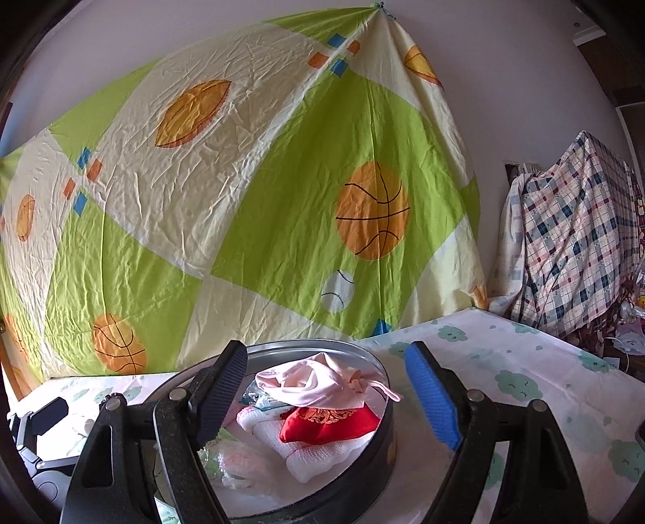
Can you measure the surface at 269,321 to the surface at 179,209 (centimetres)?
24.6 cm.
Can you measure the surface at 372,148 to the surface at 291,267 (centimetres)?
25.0 cm.
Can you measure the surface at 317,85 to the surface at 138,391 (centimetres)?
65.2 cm.
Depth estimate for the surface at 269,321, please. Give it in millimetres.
420 mm.
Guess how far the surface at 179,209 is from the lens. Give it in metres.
0.340 m.
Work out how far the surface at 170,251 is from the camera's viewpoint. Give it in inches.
13.7 in.
